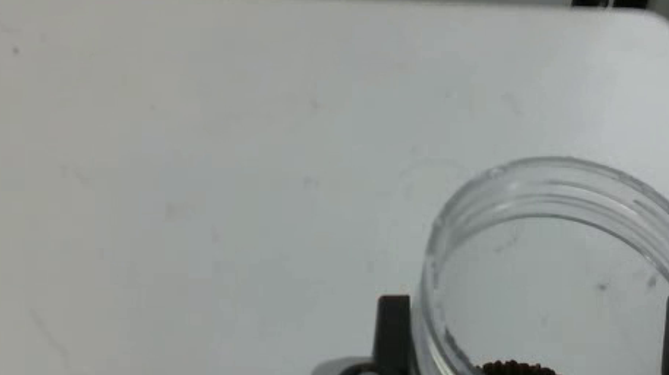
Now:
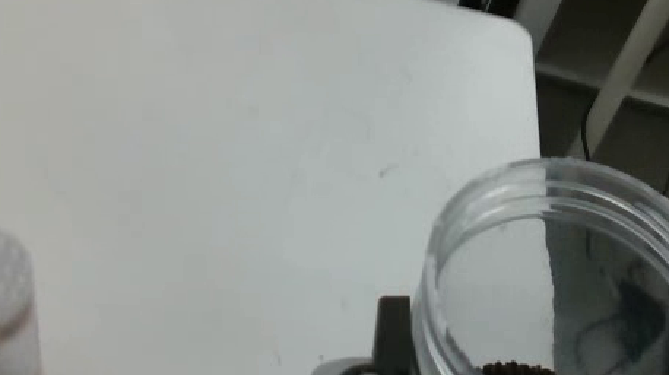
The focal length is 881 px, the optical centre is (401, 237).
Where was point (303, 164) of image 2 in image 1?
[384, 238]
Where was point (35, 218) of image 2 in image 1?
[17, 371]
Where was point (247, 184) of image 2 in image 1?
[309, 278]
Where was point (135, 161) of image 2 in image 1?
[155, 270]
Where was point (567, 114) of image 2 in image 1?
out of view
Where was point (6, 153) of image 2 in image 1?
out of view
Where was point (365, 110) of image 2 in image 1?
[463, 153]
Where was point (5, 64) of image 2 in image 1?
out of view
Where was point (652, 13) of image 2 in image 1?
out of view
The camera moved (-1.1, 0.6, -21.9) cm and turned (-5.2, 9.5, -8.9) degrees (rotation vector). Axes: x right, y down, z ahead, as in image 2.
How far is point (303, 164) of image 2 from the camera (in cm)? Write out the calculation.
Same point in image 1: (384, 238)
Lens distortion: small
Corrected for the turn = (384, 238) rotated by (5.2, -9.5, 8.9) degrees = (243, 143)
Disparity in x = 243 - 303 = -60 px
Pixels from centre = 243 - 401 = -158 px
Depth = (focal length · move right - pixels from centre · move ahead) / disparity = (881 · (-1.1) - (-158) · (-21.9)) / (-60) = (-969.1 - 3460.2) / (-60) = -4429.3 / (-60) = 73.8 cm
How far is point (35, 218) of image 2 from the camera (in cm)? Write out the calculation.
Same point in image 1: (17, 371)
Lens distortion: small
Corrected for the turn = (17, 371) rotated by (5.2, -9.5, 8.9) degrees = (-180, 221)
Disparity in x = -180 - 35 = -215 px
Pixels from centre = -180 - 401 = -581 px
Depth = (focal length · move right - pixels from centre · move ahead) / disparity = (881 · (-1.1) - (-581) · (-21.9)) / (-215) = (-969.1 - 12723.9) / (-215) = -13693 / (-215) = 63.7 cm
